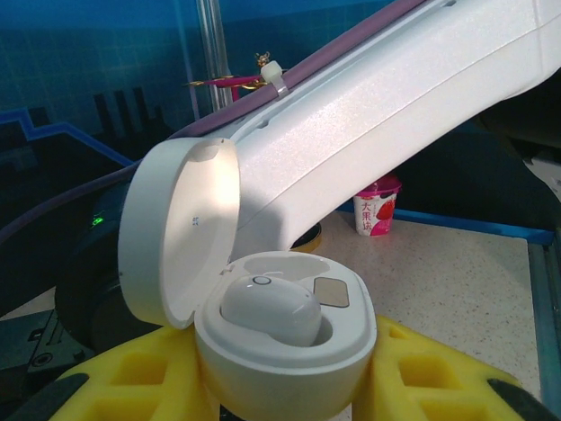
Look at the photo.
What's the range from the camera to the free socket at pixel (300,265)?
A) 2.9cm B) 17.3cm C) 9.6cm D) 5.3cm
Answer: C)
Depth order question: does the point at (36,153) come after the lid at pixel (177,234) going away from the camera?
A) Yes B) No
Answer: A)
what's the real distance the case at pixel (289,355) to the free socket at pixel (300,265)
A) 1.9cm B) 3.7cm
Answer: B)
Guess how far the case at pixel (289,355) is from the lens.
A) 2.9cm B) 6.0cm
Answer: B)
